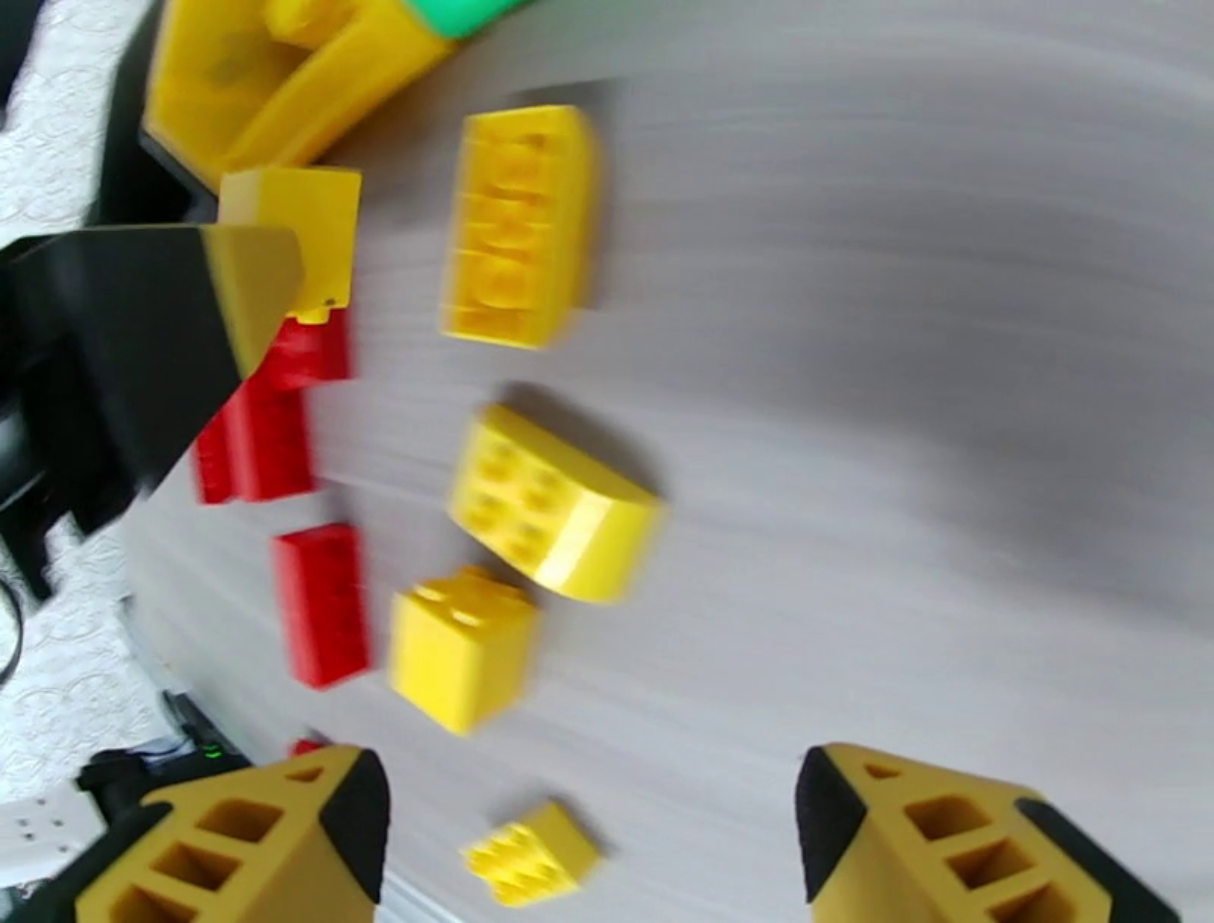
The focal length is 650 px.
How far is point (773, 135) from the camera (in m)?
0.136
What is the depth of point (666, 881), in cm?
18.7
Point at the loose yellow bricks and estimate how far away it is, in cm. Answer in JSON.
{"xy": [554, 518], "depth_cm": 16.4}
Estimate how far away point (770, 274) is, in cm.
14.4
